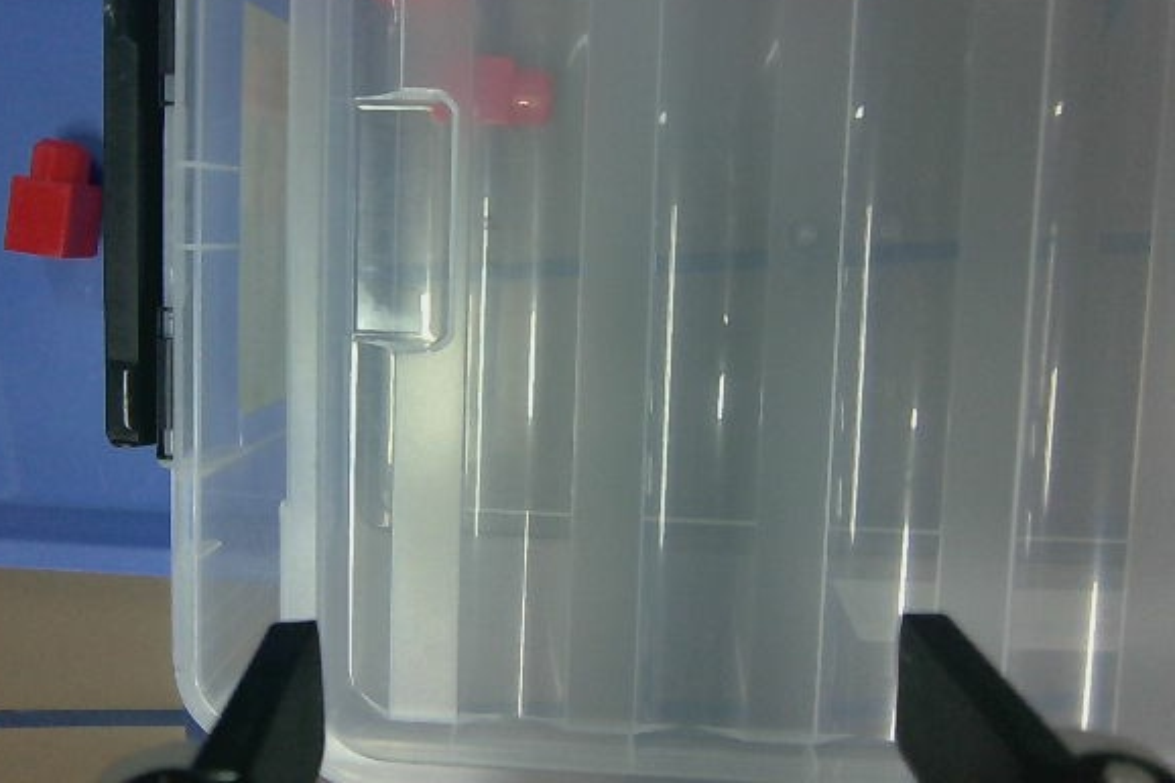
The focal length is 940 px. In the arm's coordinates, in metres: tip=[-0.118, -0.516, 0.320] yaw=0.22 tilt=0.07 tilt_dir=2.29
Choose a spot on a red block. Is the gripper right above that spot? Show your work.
Red block: pixel (51, 222)
Where the gripper would land: (582, 381)
Offset right in the image ≈ -0.250 m
Offset up in the image ≈ 0.085 m
Image right, in the arm's axes = (cos(yaw), sin(yaw)) = (cos(0.22), sin(0.22)) = (0.976, 0.218)
Image up, in the arm's axes = (-sin(yaw), cos(yaw)) = (-0.218, 0.976)
Move = offset right × image right + offset up × image up = -0.250 × (0.976, 0.218) + 0.085 × (-0.218, 0.976) = (-0.263, 0.028) m
New position = tip + move = (-0.118, -0.516) + (-0.263, 0.028) = (-0.381, -0.488) m
Length of the move = √((-0.263)² + 0.028²) = 0.264 m
Lined up (within 0.02 m)? 0.264 ≥ 0.02, so no
